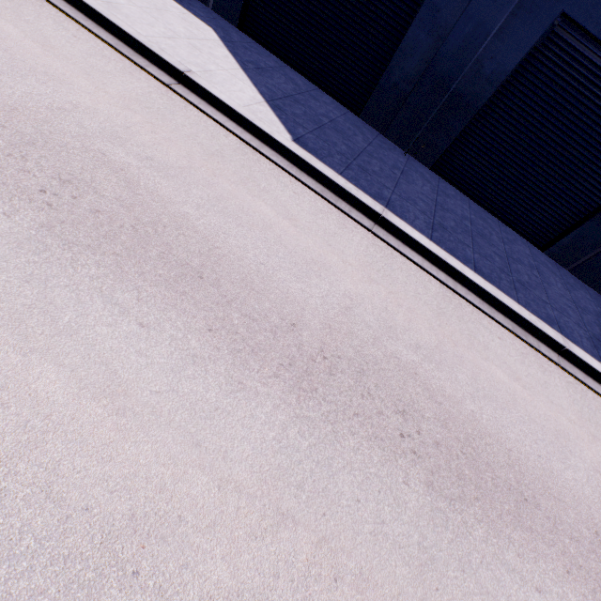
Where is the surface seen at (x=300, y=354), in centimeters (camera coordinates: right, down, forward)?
(-1, 65, 364)

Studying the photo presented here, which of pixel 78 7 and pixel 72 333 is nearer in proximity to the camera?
pixel 72 333

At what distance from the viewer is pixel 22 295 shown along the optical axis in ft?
8.76

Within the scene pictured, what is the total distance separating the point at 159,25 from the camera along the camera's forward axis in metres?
7.04

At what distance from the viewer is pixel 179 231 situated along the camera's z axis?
3938mm

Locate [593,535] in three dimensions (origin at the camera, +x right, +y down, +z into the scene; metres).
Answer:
(3.94, 3.16, 4.04)

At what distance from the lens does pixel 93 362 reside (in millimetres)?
2607

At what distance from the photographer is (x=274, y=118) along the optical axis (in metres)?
6.86

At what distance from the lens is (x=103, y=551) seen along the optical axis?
6.53 ft

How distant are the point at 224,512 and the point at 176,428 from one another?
0.78m

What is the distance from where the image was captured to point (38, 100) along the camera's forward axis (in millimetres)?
4207

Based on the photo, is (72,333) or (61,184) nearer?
(72,333)

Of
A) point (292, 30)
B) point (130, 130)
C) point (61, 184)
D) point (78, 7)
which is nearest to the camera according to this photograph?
point (61, 184)

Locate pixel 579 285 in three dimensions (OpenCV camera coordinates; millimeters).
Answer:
(9348, -487, 10055)

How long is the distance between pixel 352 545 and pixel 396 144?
10.9 meters

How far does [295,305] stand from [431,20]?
954 cm

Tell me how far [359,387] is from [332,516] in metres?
1.41

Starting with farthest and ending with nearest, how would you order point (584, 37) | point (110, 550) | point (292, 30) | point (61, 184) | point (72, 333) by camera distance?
1. point (292, 30)
2. point (584, 37)
3. point (61, 184)
4. point (72, 333)
5. point (110, 550)

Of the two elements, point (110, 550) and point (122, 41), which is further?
point (122, 41)

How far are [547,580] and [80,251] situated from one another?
6.22 m

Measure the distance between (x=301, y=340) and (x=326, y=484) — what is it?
1.56 metres

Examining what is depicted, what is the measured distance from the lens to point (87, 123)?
4.37 metres

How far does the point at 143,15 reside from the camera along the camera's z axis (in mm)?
6980
